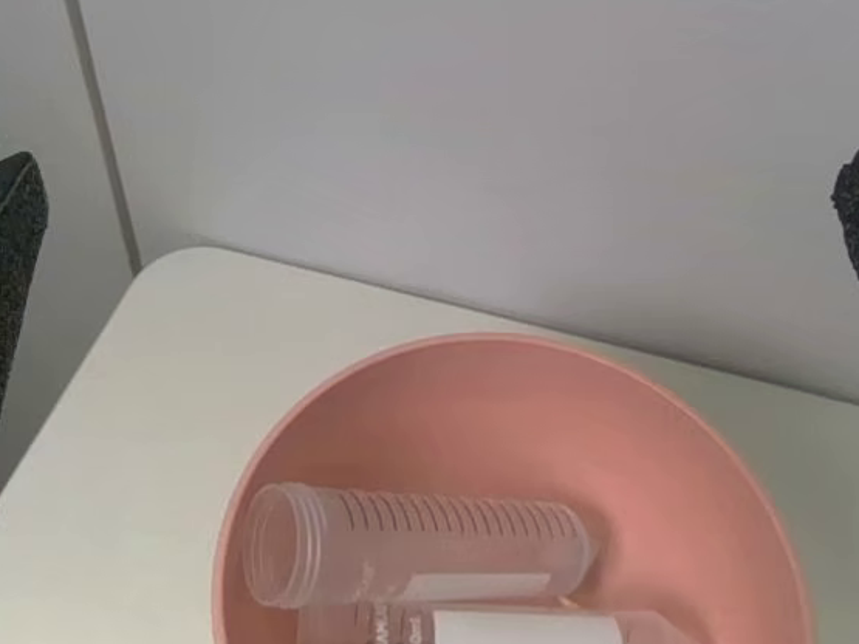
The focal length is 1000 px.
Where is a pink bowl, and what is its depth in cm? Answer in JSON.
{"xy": [479, 412], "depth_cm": 31.5}
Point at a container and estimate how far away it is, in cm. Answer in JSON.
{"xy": [341, 544], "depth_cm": 27.9}
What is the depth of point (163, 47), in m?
0.349
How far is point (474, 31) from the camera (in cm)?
30.8
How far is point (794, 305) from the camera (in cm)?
35.6
